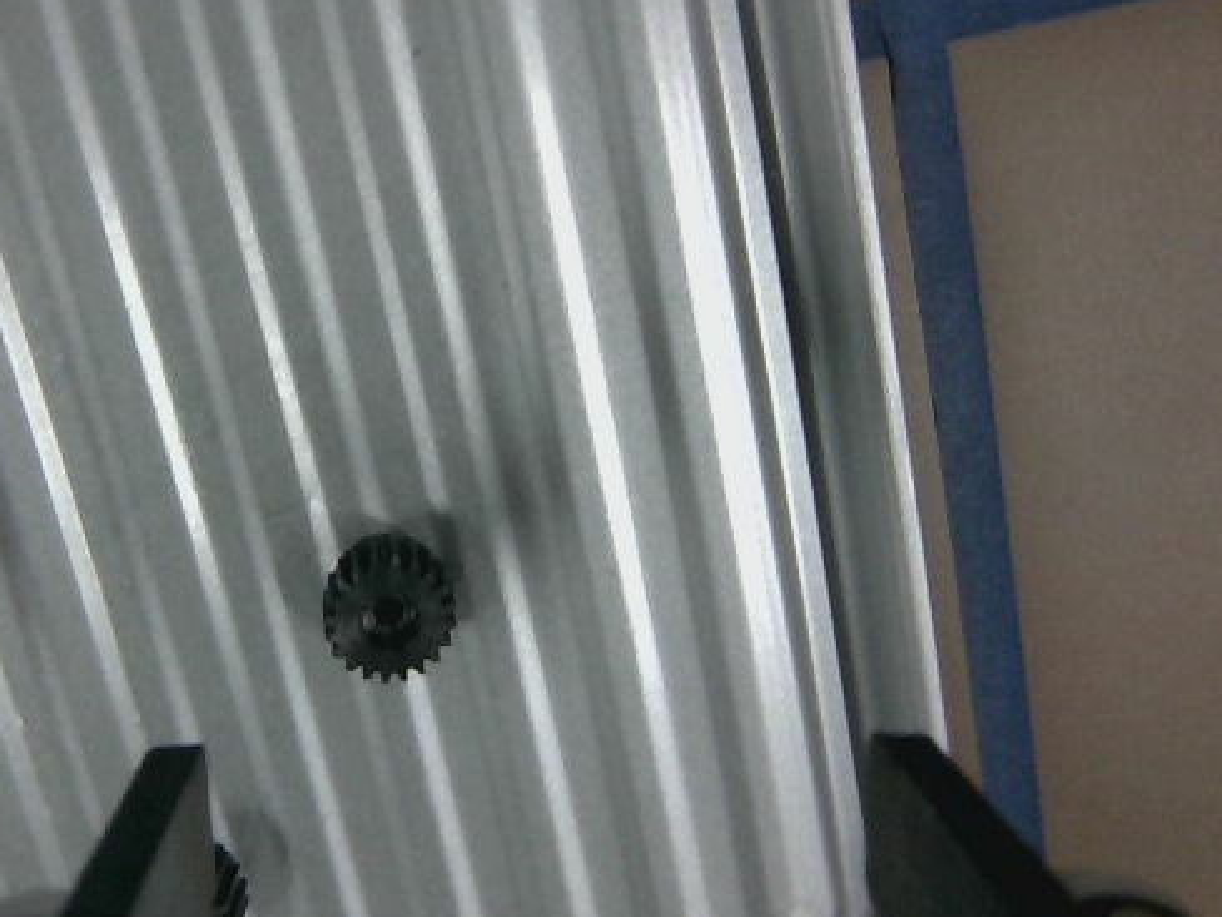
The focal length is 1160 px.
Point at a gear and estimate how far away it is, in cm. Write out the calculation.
Location: (386, 590)
Opposite edges: (389, 534), (389, 677)
Apparent size = 677 - 534 = 143 px
Actual size ≈ 2.3 cm
Distance = focal length × actual size / apparent size = 1160 × 2.3 / 143 = 18.7 cm
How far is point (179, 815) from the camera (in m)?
0.124
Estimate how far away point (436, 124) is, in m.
0.183
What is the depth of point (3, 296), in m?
0.186
